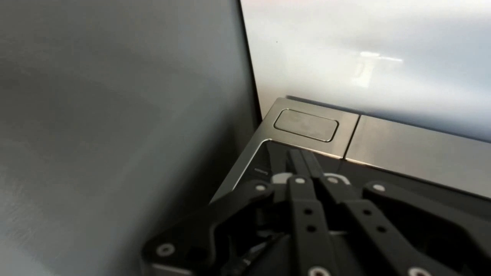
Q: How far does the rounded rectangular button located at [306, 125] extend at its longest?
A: 0.064 metres or so.
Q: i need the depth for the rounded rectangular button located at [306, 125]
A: The depth is 0.305 metres.
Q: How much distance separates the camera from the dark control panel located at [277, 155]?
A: Somewhere near 0.286 metres.
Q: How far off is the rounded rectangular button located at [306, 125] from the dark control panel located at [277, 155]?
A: Straight line: 0.050 metres.
